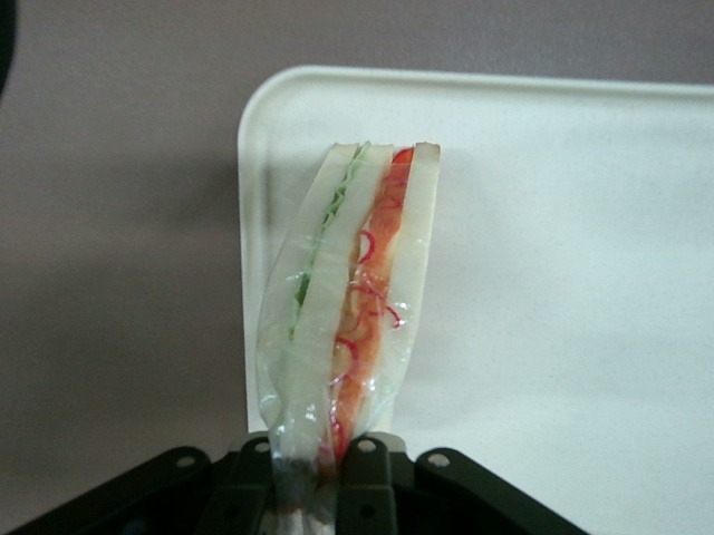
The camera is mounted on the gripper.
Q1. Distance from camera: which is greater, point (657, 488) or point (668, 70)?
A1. point (657, 488)

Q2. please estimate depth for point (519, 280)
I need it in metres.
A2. 0.21 metres

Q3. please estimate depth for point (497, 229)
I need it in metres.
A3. 0.21 metres

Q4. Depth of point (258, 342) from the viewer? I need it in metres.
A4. 0.13 metres

